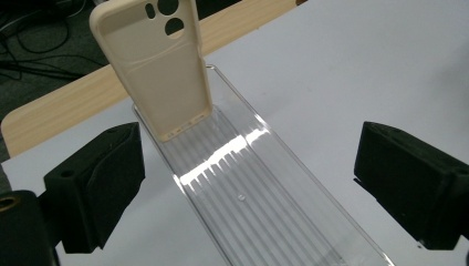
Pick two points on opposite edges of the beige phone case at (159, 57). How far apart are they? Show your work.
Actual size ~ 8.0 cm
Edge pixels: (121, 80), (199, 34)
Apparent size = sqrt((199 - 121)**2 + (80 - 34)**2) = 91 px
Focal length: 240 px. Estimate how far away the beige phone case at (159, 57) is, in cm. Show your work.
Distance = focal length * actual size / apparent size = 240 * 8.0 / 91 = 21.1 cm
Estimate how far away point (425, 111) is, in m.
0.328
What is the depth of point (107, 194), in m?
0.070
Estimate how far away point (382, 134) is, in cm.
8.1
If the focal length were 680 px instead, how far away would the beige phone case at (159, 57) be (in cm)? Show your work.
Distance = focal length * actual size / apparent size = 680 * 8.0 / 91 = 59.8 cm
